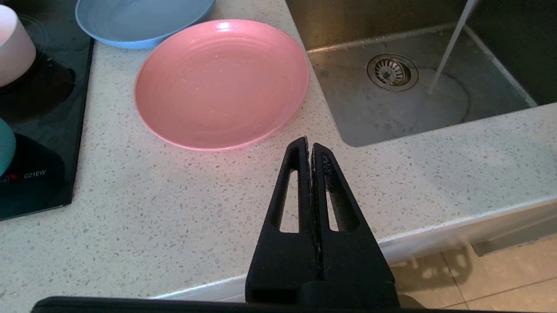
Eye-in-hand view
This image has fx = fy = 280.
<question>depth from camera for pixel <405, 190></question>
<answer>11.1 in</answer>
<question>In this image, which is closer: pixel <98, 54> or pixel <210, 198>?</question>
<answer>pixel <210, 198></answer>
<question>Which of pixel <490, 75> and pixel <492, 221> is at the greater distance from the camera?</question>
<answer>pixel <490, 75></answer>
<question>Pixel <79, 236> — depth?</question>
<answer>10.8 in</answer>
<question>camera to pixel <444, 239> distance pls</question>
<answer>12.2 in</answer>
